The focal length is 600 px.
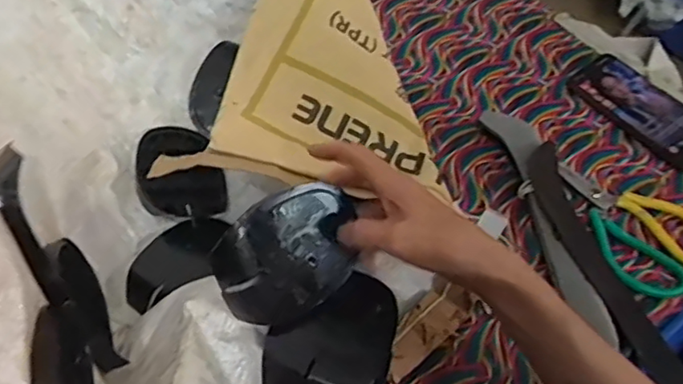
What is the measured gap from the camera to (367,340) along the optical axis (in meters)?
0.47

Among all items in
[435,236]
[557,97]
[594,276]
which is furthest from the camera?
[557,97]

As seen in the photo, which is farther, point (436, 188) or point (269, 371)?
point (436, 188)

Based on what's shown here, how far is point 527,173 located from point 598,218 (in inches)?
3.39

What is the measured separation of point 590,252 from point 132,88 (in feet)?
1.68

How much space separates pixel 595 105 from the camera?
741mm

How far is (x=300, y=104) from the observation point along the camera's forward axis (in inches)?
24.98

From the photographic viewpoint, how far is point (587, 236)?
638mm

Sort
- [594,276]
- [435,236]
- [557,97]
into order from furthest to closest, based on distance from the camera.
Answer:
1. [557,97]
2. [594,276]
3. [435,236]

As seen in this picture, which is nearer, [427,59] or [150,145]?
[150,145]

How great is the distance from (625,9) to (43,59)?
1825mm

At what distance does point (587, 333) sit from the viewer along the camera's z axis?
1.426ft

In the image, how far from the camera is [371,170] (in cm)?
45.3

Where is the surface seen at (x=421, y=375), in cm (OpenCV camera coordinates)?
(7.0, 16.2, 53.6)

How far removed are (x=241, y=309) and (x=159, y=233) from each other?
0.561 feet

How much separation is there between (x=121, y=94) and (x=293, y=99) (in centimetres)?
18.7

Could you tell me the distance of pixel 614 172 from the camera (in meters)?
0.69

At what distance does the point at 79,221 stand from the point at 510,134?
465 mm

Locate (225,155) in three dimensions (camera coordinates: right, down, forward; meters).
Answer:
(-0.112, -0.036, 0.571)

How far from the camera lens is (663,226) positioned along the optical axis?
65.0 cm

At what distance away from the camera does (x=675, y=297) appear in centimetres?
60.1

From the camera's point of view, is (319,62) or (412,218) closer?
(412,218)

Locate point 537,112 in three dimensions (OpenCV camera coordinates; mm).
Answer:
(233, -95, 732)
